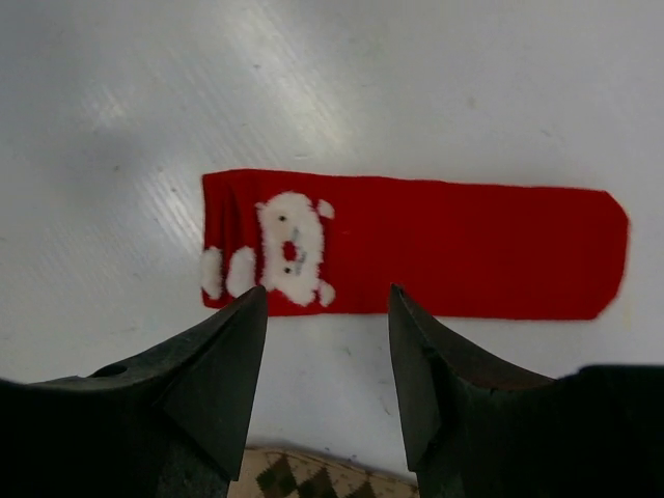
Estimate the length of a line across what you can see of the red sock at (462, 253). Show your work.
Real span ≈ 24.4 cm
Edges: (204, 239), (624, 263)
Span in the image = sqrt((624 - 204)^2 + (263 - 239)^2) = 421 px
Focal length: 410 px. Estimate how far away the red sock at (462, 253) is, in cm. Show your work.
Distance = focal length * real span / span in the image = 410 * 24.4 / 421 = 23.8 cm
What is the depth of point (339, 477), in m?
0.243
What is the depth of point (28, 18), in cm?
22.3
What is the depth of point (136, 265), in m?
0.237
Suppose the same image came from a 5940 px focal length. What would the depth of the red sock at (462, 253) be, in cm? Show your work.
Distance = focal length * real span / span in the image = 5940 * 24.4 / 421 = 344.3 cm
